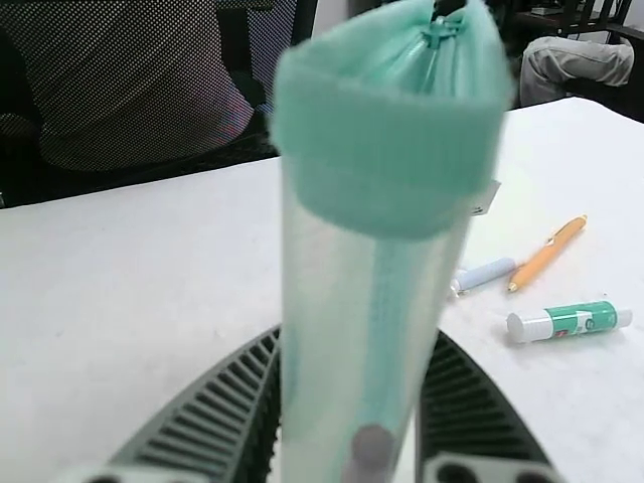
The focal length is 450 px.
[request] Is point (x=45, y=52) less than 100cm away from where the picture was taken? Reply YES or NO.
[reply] YES
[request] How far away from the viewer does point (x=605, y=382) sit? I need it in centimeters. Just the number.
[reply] 27.9
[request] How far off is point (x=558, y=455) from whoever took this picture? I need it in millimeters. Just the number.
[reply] 242
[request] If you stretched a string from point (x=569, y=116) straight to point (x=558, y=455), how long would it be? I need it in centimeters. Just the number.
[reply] 53.5
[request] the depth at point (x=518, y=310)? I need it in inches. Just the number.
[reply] 12.9
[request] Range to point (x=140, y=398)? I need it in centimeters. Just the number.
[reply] 26.6
